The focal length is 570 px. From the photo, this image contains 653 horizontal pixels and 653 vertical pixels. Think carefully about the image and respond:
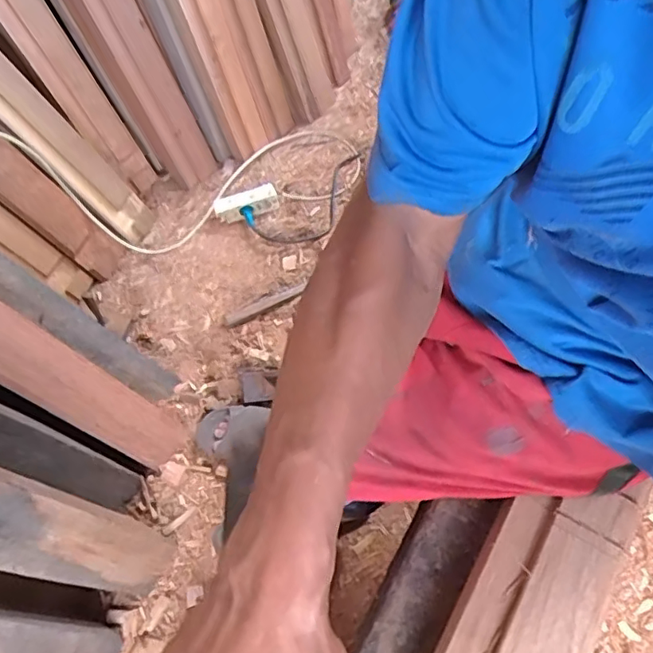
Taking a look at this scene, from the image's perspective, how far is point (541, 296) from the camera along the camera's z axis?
461 millimetres

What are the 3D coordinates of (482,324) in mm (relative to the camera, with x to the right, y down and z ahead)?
(135, -2, 489)

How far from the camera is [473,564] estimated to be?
0.544 m

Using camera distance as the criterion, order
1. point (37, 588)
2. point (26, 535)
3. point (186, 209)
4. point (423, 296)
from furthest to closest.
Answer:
point (186, 209) → point (37, 588) → point (26, 535) → point (423, 296)

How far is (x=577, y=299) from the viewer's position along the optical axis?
1.475 ft

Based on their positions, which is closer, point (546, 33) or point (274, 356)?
point (546, 33)

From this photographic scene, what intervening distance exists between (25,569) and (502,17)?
0.885m

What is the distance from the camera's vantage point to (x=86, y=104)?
1189 mm

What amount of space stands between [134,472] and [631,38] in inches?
42.59

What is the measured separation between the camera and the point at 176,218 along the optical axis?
1.437 meters

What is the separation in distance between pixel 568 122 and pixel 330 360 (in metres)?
0.157

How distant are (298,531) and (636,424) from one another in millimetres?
304

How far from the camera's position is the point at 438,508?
22.15 inches

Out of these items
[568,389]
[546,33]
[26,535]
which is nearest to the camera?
[546,33]

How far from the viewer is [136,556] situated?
3.285 ft

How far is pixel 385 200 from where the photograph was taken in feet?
1.021

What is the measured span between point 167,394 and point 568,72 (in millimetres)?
1066

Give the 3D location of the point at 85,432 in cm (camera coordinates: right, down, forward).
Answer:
(-42.7, 18.7, 100.2)

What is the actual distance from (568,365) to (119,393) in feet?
2.783

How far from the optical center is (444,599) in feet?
1.752

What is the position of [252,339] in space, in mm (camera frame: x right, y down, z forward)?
(-165, 29, 1254)

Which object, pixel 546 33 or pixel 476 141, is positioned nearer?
pixel 546 33

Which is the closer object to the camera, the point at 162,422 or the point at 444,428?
the point at 444,428
